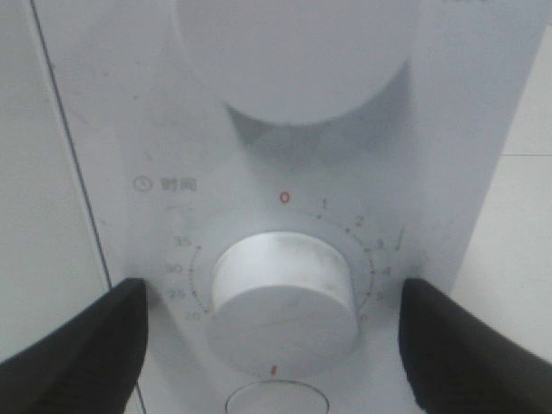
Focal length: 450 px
Depth estimate for point (388, 73), please. In millimeters, please. Answer: 71
Give me the depth of point (167, 359). In millimeters, please. Answer: 141
Which one is less deep in the scene, point (531, 64) or point (54, 314)? Answer: point (531, 64)
Give an estimate of the distance between point (388, 73) and point (531, 64). In millimeters, please. Answer: 36
Point (549, 215) is how far from the camera? In millimeters, please. Answer: 337
How far is point (372, 104) from me, looking through this camera? In millimeters, please. Answer: 91
Could you tell me how far apart point (549, 215) and point (211, 119) really are? In millimeters, please. Answer: 325
